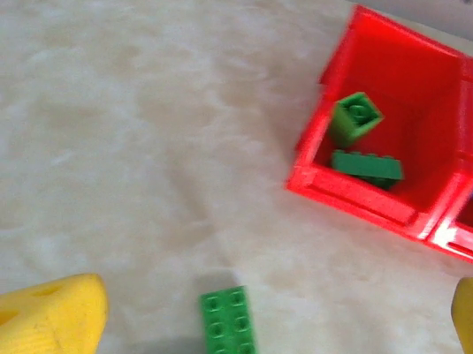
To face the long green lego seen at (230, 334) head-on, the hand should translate 31 millimeters to the left and 122 millimeters down.
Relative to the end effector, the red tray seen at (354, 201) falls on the right.
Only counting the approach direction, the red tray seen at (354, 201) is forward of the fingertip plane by 168 millimeters.
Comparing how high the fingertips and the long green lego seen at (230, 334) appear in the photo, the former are higher.
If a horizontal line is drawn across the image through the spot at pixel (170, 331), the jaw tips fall above it.
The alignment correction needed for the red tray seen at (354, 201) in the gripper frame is 59 millimeters to the right and 74 millimeters down.
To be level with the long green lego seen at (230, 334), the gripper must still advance 83 millimeters.
